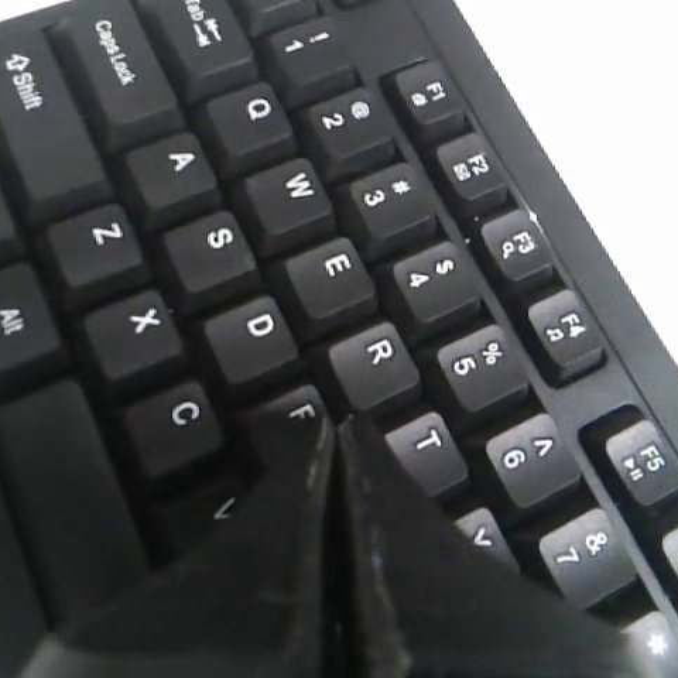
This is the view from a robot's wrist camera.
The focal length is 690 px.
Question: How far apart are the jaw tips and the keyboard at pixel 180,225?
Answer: ~0.061 meters

